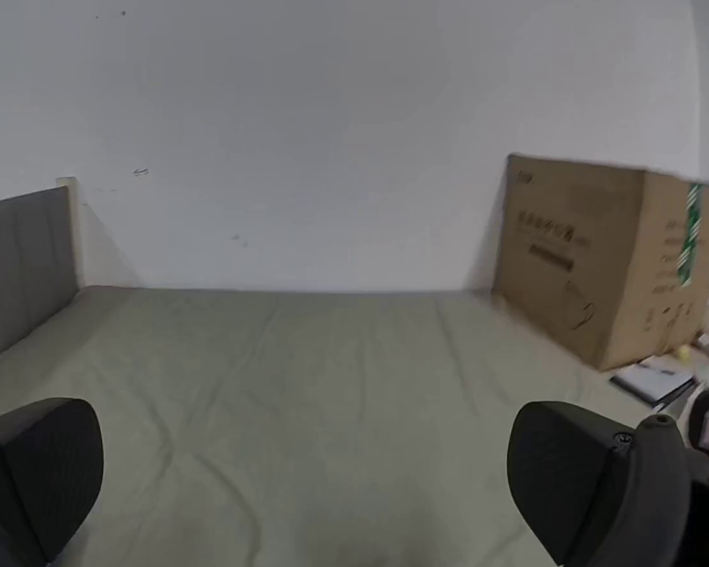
Query: Kindly provide the distance between the surface at (514,263) and the surface at (147,479).
Result: 1.203 metres
Query: Please report the distance between the lens and the surface at (514,263).
Result: 1.210 metres
Query: checking depth order, the surface at (581,322) or the surface at (453,201) nearer the camera?
Result: The surface at (581,322)
Query: Camera distance of the surface at (224,150)?
Result: 1.010 metres
Query: Okay, the surface at (147,479) versus the surface at (69,54): which one's closer to the camera?
Result: The surface at (147,479)
Query: What distance is there between the surface at (581,322) and the surface at (10,98)?
Result: 1.951 metres
Query: The surface at (10,98): more than 0.33 metres from the lens or not? Return a boolean.
Result: True
